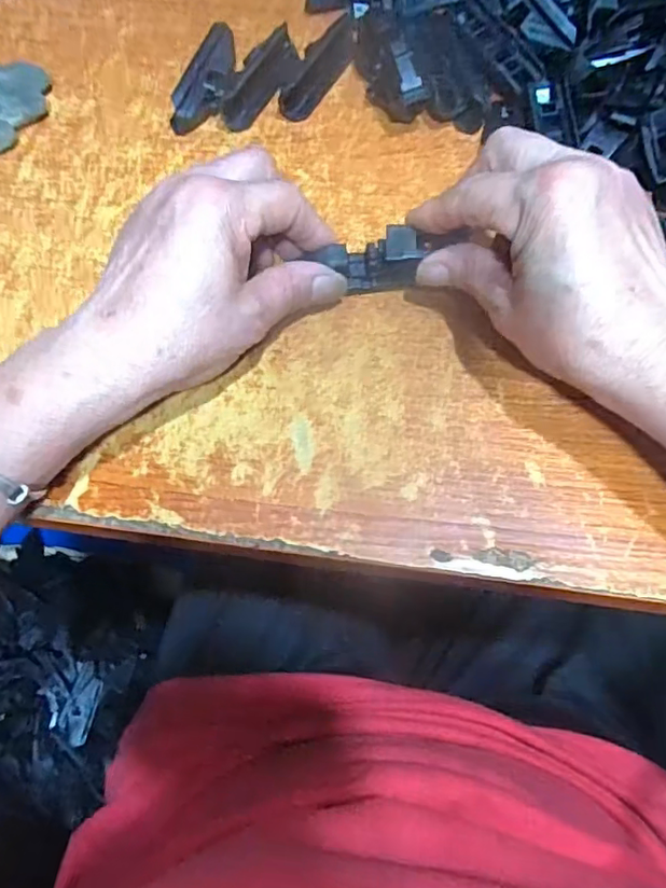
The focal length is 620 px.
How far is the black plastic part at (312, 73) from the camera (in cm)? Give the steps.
Edge pixels: (354, 20), (280, 114)
Real size ≈ 7.1 cm
Size in the image = √((354 - 280)² + (114 - 20)²) = 120 px
Depth = focal length · real size / size in the image = 620 · 7.1 / 120 = 36.7 cm
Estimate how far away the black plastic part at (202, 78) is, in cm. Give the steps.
Edge pixels: (232, 32), (175, 134)
Real size ≈ 6.8 cm
Size in the image = √((232 - 175)² + (134 - 32)²) = 117 px
Depth = focal length · real size / size in the image = 620 · 6.8 / 117 = 36.0 cm
